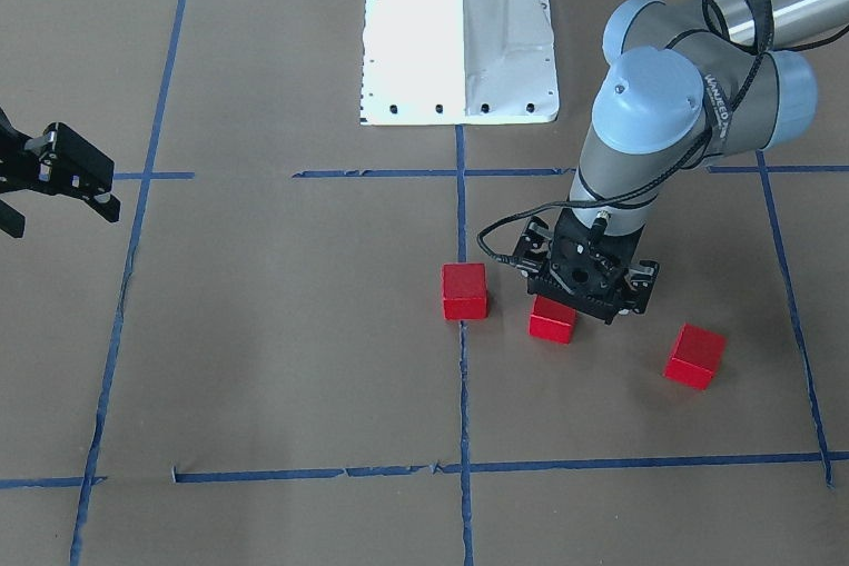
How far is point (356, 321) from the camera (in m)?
0.899
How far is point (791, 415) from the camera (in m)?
0.878
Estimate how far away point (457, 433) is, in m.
0.850
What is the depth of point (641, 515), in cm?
81.8
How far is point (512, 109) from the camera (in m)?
1.026
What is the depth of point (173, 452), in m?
0.827
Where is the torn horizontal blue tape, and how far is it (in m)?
(259, 475), 0.820 m
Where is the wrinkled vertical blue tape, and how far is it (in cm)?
(770, 209), 99.7 cm
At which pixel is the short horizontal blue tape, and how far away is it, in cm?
(18, 482), 80.9 cm
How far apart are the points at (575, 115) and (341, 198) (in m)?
0.337
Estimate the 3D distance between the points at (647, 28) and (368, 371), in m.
0.462
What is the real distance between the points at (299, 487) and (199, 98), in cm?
56.4
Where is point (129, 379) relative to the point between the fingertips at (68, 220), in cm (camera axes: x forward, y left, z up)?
18.4, 3.9, -14.0
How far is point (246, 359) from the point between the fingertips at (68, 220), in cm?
25.0
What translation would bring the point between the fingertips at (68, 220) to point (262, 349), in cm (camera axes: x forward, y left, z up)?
21.2, -9.9, -10.6
